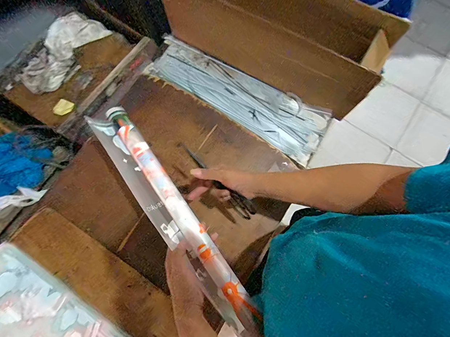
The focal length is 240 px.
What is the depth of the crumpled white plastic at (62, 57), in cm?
98.7
